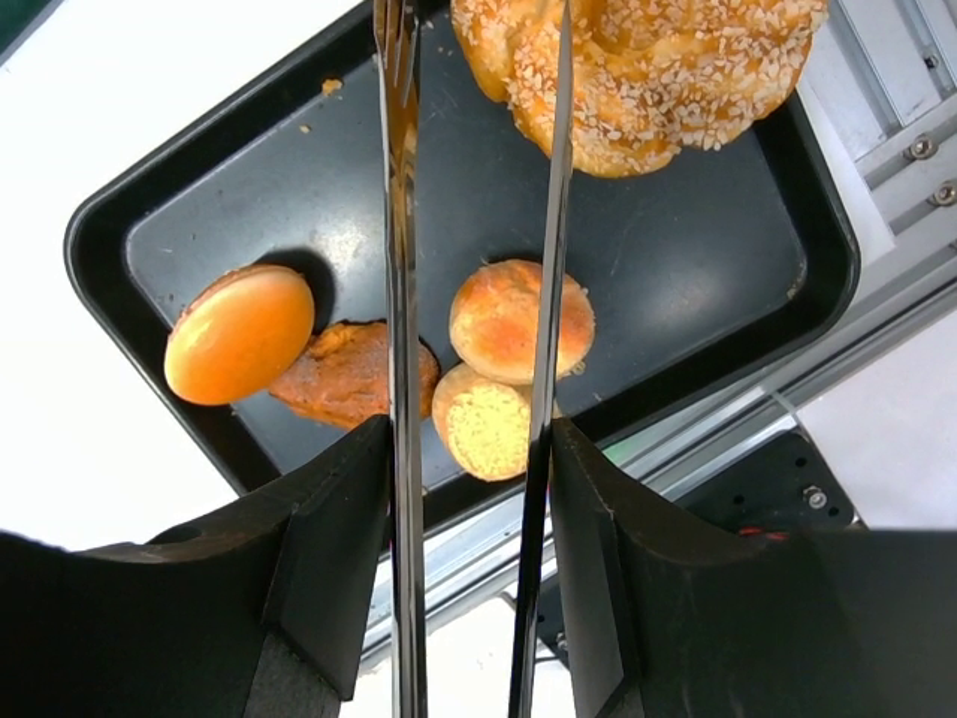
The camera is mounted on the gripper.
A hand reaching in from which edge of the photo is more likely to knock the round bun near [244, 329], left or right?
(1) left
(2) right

1

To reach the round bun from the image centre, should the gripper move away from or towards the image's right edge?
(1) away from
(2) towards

1

